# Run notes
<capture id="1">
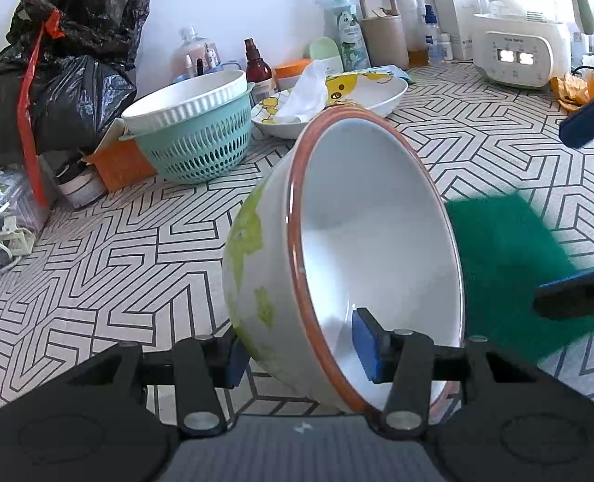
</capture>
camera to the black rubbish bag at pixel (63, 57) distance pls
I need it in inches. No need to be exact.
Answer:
14 inches
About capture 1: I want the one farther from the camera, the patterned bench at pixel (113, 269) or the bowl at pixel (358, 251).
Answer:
the patterned bench
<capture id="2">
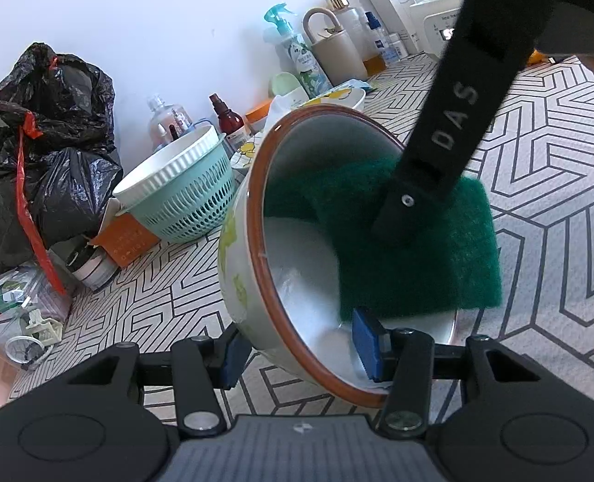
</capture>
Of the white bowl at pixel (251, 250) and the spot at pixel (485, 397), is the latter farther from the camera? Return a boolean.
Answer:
false
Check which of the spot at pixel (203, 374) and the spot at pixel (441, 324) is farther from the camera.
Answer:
the spot at pixel (441, 324)
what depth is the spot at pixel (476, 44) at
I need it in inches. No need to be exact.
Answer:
2 inches
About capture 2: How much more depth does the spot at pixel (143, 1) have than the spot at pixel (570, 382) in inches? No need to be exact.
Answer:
15 inches
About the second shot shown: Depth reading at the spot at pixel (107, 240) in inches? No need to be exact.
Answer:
17 inches
